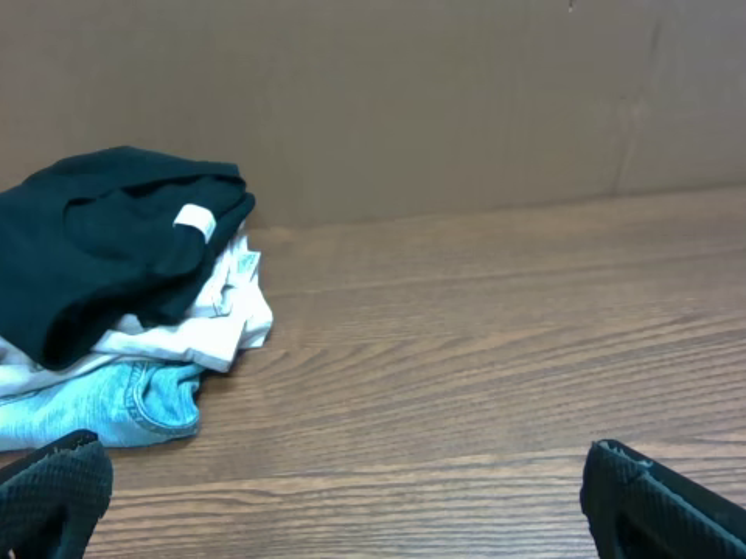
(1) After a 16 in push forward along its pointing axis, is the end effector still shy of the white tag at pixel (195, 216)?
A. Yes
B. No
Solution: B
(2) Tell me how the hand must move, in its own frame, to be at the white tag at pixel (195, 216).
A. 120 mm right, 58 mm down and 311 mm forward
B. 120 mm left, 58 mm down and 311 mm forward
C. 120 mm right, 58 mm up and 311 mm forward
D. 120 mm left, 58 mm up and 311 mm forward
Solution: B
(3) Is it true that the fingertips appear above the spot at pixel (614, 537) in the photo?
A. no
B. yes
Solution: B
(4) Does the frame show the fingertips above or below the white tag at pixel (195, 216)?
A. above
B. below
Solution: B
